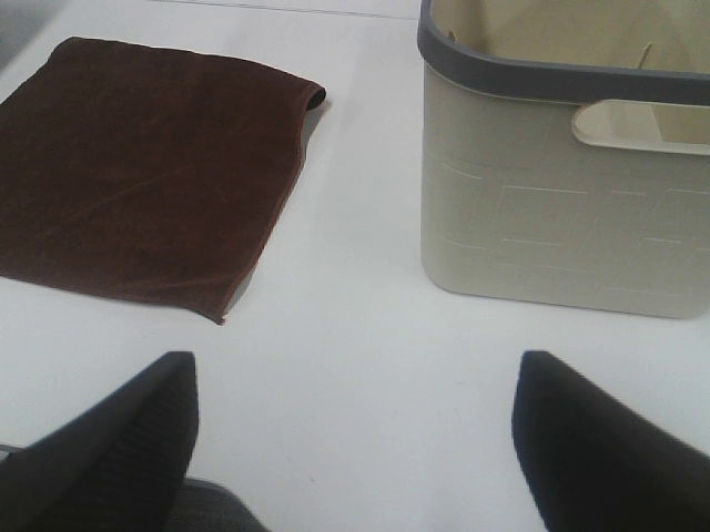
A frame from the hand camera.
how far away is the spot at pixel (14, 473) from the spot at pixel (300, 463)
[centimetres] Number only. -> 28.6
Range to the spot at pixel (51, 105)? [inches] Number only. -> 22.0
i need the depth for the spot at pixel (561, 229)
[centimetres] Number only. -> 33.3
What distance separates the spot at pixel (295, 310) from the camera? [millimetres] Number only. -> 408
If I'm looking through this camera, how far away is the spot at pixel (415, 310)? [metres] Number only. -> 0.407
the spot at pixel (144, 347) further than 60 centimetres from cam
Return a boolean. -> false
